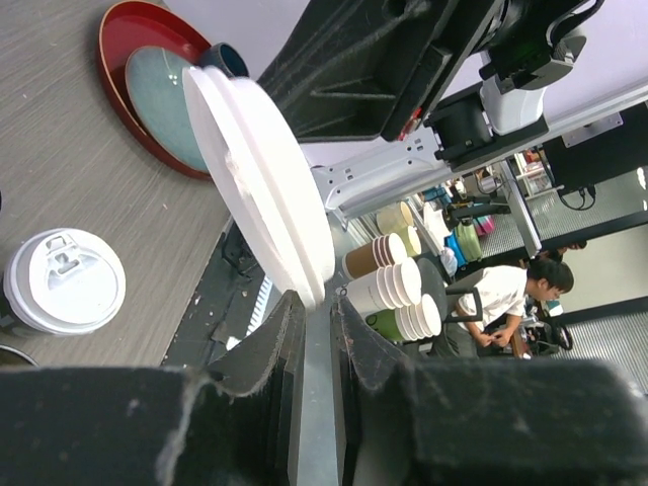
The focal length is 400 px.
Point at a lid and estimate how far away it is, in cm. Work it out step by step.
Position in the image: (77, 277)
Opposite edges: (29, 277), (125, 277)
Span in pixels = 125 - 29 = 96 px
Actual span ~ 7.3 cm
Depth = focal length * actual span / span in pixels = 400 * 7.3 / 96 = 30.4 cm
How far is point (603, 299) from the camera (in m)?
3.727
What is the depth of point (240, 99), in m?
0.106
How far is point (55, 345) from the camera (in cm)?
38.1
